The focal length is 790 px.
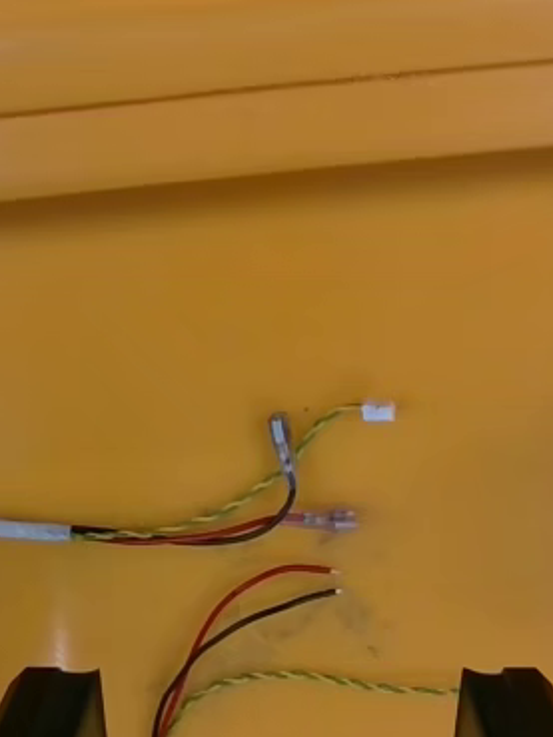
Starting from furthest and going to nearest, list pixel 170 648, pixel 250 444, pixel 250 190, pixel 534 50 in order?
1. pixel 170 648
2. pixel 250 444
3. pixel 250 190
4. pixel 534 50

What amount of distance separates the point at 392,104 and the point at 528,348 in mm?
106

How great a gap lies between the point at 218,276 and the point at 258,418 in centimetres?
4.3

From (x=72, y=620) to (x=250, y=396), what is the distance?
9.1 cm

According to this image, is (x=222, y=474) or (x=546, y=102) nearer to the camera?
(x=546, y=102)

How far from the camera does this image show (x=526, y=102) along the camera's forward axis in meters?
0.140

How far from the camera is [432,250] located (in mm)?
213

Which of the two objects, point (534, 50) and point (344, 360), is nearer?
point (534, 50)

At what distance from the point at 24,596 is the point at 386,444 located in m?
0.119

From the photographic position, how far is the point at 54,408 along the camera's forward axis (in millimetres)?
226

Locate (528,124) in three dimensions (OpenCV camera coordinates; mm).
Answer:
(46, -45, 142)

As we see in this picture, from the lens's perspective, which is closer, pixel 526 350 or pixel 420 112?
pixel 420 112

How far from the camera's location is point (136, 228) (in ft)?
0.689

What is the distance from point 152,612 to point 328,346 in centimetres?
10.0

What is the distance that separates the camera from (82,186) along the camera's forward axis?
14.5 centimetres

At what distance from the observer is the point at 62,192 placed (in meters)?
0.145

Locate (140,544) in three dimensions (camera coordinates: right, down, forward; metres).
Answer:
(-0.040, 0.052, 0.239)

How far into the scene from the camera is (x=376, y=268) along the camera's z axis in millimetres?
215

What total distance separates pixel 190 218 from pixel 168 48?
7.5 centimetres

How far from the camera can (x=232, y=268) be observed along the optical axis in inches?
8.42

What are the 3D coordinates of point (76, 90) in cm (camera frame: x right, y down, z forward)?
(-3.6, -5.0, 13.8)

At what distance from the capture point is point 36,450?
0.754 ft

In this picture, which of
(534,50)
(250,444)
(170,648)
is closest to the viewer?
(534,50)
